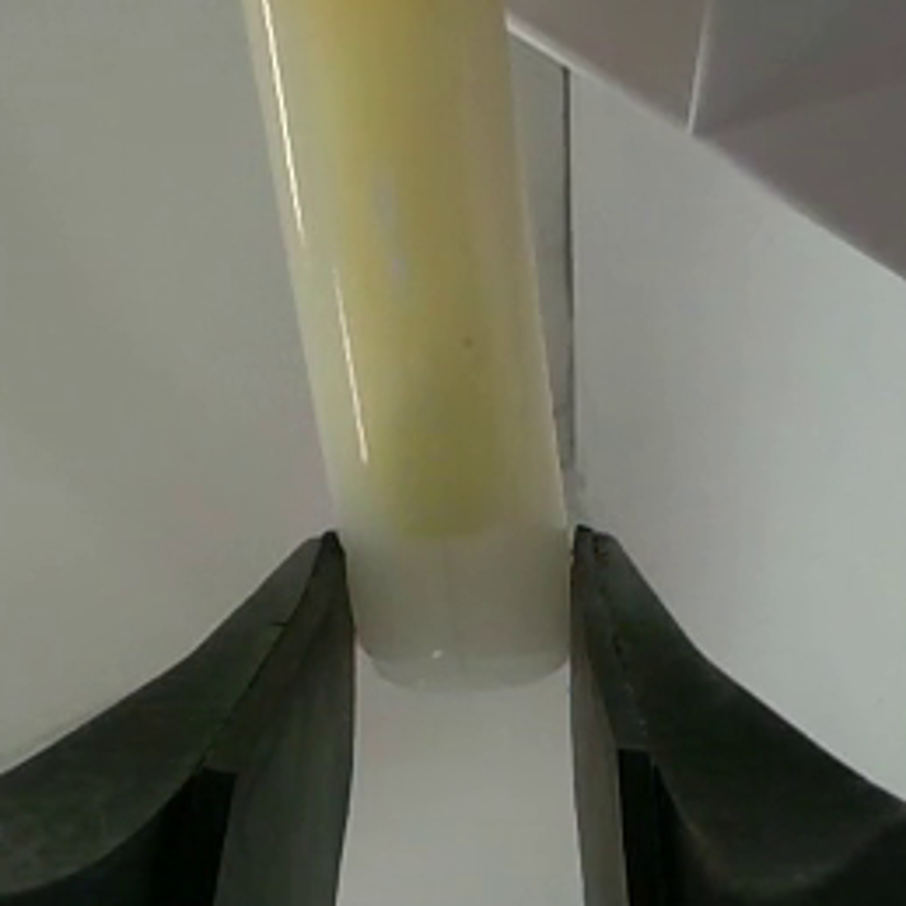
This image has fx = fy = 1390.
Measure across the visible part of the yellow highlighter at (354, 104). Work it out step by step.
True size ≈ 2.2 cm
Edges: (266, 117), (505, 83)
Size in the image = √((505 − 266)² + (117 − 83)²) = 241 px
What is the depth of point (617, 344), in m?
0.73
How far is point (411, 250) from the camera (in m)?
0.13
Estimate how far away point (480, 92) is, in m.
0.12
